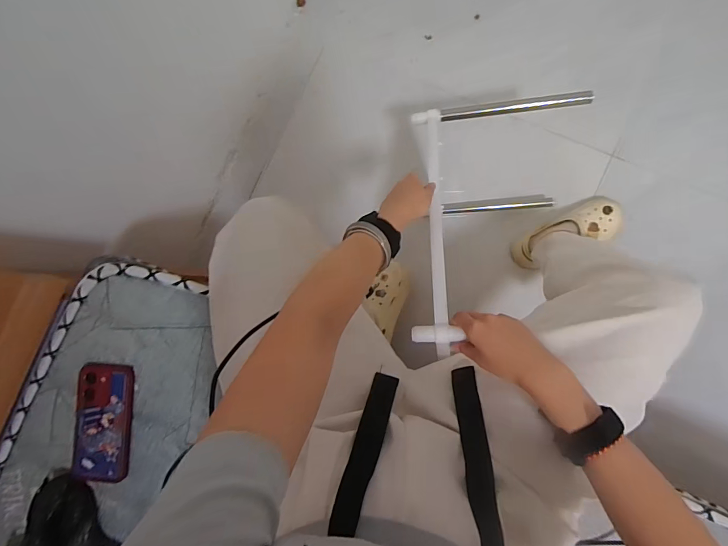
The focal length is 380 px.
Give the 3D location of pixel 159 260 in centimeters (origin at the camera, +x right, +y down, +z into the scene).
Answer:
(-45.4, -2.8, 83.5)

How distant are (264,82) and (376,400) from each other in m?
0.86

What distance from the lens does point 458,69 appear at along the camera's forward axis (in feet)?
3.14

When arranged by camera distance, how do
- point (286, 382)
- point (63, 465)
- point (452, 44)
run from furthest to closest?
point (452, 44) > point (63, 465) > point (286, 382)

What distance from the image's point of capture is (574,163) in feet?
2.91

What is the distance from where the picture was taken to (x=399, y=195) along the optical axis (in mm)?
515

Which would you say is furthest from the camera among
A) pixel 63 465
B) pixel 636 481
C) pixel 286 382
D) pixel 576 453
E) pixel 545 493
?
pixel 63 465

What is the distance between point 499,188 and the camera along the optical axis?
92.8 centimetres

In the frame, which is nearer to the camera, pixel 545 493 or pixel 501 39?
pixel 545 493

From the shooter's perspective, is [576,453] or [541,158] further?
[541,158]

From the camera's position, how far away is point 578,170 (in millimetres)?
887

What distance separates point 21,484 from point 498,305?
94.4cm

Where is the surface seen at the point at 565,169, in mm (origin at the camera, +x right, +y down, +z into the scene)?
(479, -247, 893)

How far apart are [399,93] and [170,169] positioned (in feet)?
1.95

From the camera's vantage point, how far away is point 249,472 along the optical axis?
21.8 centimetres

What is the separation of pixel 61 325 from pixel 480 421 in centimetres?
59.8

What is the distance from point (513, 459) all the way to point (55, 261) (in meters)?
0.69

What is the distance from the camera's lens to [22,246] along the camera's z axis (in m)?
0.50

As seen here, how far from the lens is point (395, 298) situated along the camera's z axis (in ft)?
2.80

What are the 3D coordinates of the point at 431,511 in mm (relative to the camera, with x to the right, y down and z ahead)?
(66, 231, 364)

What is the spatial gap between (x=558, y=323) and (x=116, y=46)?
36.28 inches

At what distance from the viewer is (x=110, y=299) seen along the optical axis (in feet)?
1.83

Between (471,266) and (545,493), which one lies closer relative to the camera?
(545,493)
